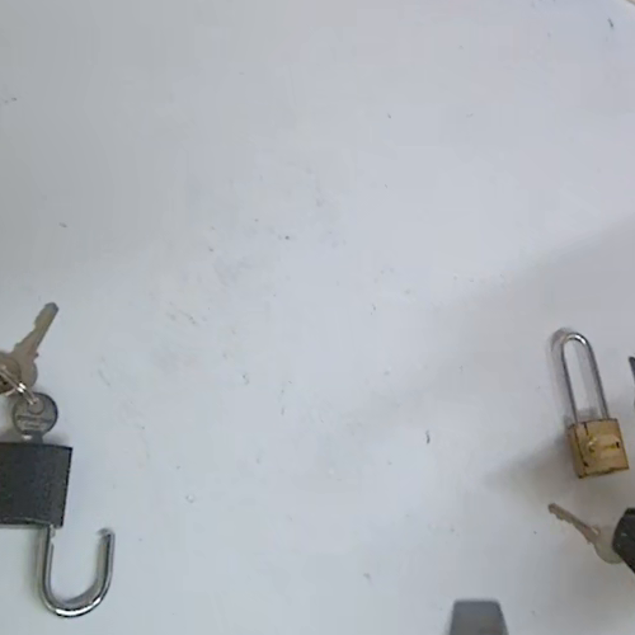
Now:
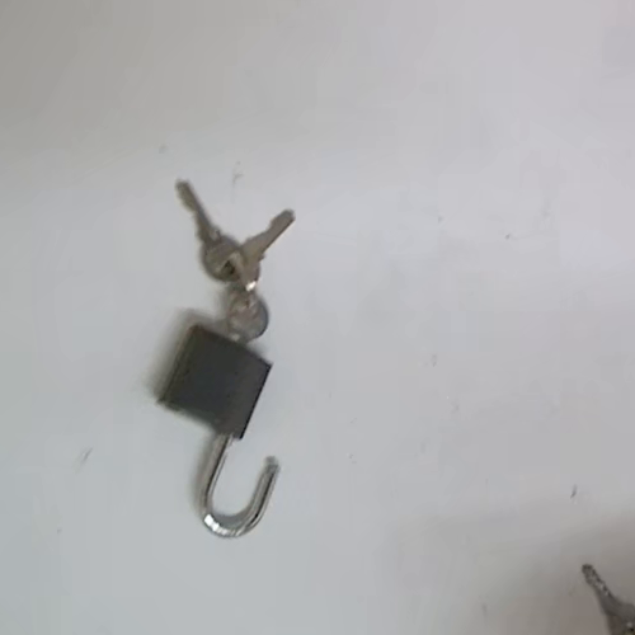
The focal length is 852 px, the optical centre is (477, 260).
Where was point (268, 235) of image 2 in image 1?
[35, 334]
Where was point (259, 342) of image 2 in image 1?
[54, 432]
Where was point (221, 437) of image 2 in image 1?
[43, 531]
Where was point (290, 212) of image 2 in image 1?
[51, 304]
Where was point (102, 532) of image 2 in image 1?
out of view
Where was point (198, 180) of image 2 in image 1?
out of view
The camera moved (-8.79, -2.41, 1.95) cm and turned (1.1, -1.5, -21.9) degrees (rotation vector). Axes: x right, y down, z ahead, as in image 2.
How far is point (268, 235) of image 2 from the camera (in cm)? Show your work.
Match in image 1: (35, 334)
Lens distortion: small
Without the rotation = (35, 334) rotated by (-1.1, 1.5, 21.9) degrees = (64, 185)
Shift in x = 64 - 268 = -204 px
Pixels from centre = 64 - 477 = -413 px
Depth = (focal length · move right - pixels from centre · move ahead) / shift = (852 · (-8.79) - (-413) · 1.95) / (-204) = (-7489.08 - (-805.35)) / (-204) = -6683.73 / (-204) = 32.8 cm
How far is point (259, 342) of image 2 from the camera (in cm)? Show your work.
Match in image 1: (54, 432)
Lens distortion: small, but non-square pixels can throw off triangulation
Depth by eye ≈ 32.1 cm
